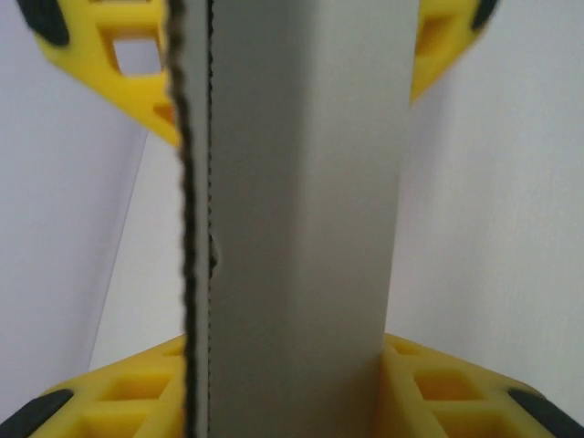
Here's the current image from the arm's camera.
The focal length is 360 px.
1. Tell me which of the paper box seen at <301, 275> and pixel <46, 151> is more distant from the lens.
pixel <46, 151>
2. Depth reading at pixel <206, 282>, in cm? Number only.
6.1
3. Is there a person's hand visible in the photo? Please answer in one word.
No
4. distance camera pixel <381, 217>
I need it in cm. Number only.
6.9
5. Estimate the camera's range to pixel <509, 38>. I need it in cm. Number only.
20.9
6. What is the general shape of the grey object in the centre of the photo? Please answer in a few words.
Long and rectangular
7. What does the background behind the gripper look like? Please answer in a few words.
Plain, pale surfaces
